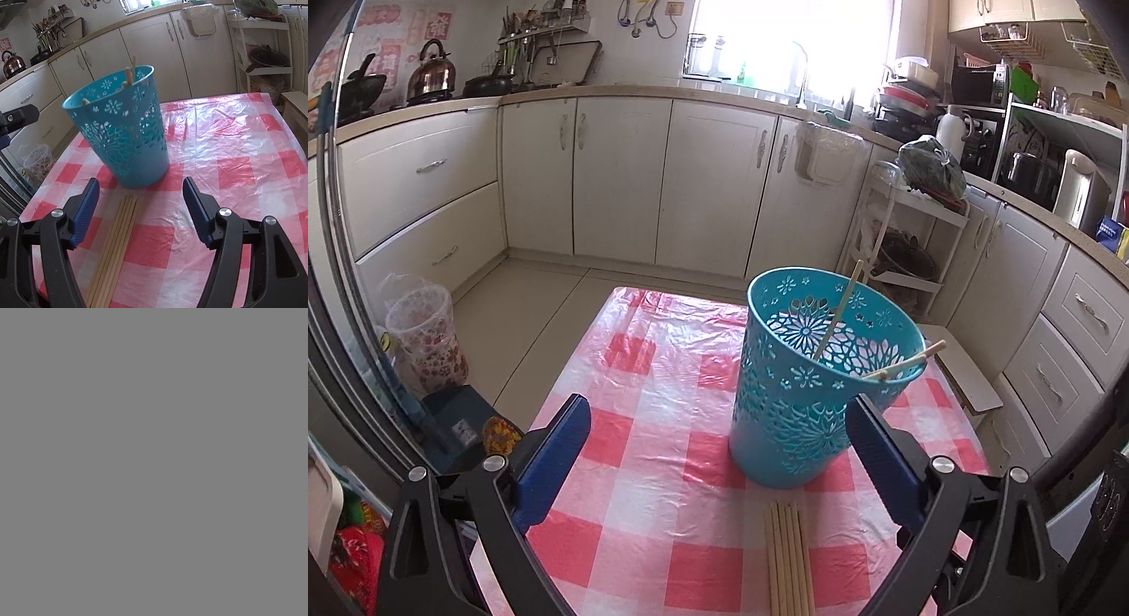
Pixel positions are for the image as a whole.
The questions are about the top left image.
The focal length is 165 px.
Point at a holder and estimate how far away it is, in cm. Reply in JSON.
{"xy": [120, 127], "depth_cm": 17.6}
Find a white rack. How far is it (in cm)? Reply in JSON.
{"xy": [270, 70], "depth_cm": 64.0}
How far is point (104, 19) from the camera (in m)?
1.303
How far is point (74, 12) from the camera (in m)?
1.265
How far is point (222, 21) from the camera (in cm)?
73.1
